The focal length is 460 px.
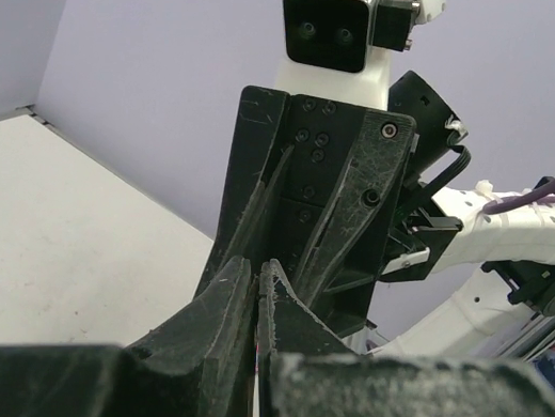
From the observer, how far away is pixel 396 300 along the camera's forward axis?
893 millimetres

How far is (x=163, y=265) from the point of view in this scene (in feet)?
2.485

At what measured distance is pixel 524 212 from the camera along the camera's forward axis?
0.419 metres

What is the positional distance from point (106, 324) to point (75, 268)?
4.03 inches

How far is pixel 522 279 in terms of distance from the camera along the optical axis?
1.613 ft

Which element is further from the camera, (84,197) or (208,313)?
(84,197)

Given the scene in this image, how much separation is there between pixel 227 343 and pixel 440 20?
2.589 ft

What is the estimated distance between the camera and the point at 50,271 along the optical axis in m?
0.634

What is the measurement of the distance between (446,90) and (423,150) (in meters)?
0.560

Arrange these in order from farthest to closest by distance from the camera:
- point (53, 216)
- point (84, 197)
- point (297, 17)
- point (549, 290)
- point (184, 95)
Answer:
1. point (184, 95)
2. point (84, 197)
3. point (53, 216)
4. point (549, 290)
5. point (297, 17)

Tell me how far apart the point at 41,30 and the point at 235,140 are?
79.4 centimetres

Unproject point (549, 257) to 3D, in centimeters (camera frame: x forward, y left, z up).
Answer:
(44.7, -26.3, -4.7)

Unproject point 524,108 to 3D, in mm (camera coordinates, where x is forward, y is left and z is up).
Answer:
(762, -407, 164)

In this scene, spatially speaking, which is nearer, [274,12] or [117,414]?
[117,414]

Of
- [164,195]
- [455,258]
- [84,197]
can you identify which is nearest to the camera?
[455,258]

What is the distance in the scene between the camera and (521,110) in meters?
0.764

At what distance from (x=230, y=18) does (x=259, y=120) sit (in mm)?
634

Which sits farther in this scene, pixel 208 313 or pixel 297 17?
pixel 297 17

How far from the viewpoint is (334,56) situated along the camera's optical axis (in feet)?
0.748

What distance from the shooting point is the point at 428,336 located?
1.796 ft

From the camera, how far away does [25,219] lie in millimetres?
679

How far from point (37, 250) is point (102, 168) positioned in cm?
26.6

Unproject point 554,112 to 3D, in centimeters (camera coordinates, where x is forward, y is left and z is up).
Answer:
(75.3, -45.1, 15.6)
